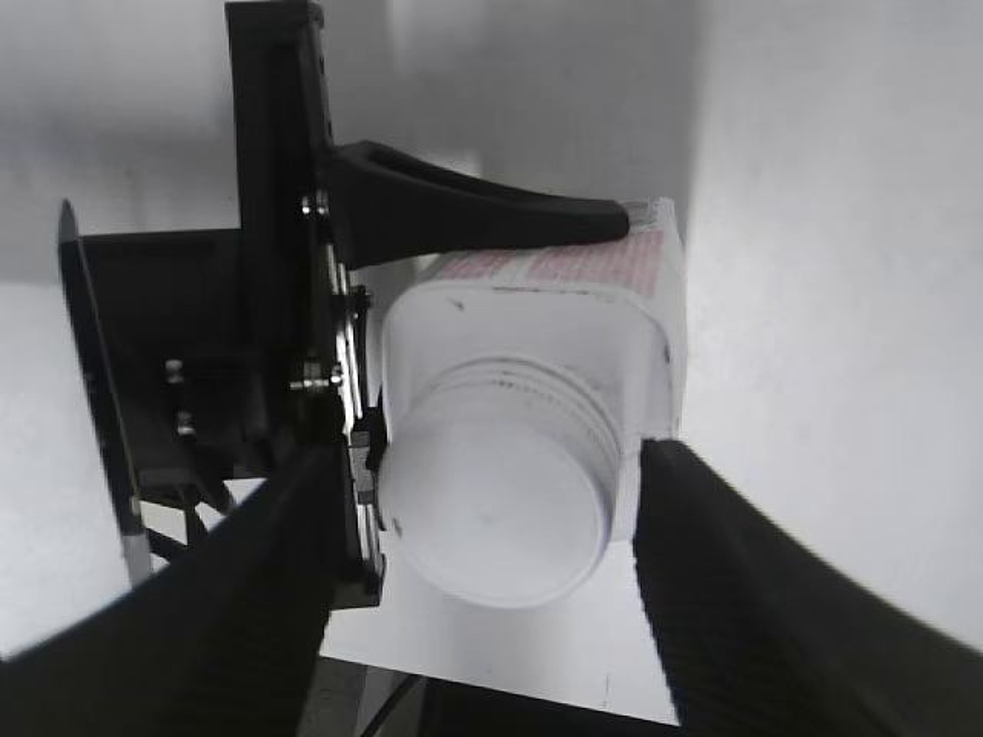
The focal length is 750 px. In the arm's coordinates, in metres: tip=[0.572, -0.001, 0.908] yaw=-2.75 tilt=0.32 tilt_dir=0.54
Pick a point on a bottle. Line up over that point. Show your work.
Bottle: pixel (533, 364)
Going straight down, the gripper lands at: (492, 489)
Error right in the picture ~ 0.001 m
Error up in the picture ~ 0.013 m
Picture right, in the arm's axes = (cos(yaw), sin(yaw)) = (cos(-2.75), sin(-2.75)) = (-0.924, -0.382)
Picture up, in the arm's axes = (-sin(yaw), cos(yaw)) = (0.382, -0.924)
Move = error right * picture right + error up * picture up = 0.001 * (-0.924, -0.382) + 0.013 * (0.382, -0.924) = (0.004, -0.012) m
Goal = tip + move = (0.572, -0.001) + (0.004, -0.012) = (0.576, -0.013) m
Distance to move = sqrt(0.004**2 + (-0.012)**2) = 0.013 m
Lined up already (within 0.02 m)? 0.013 < 0.02, so yes
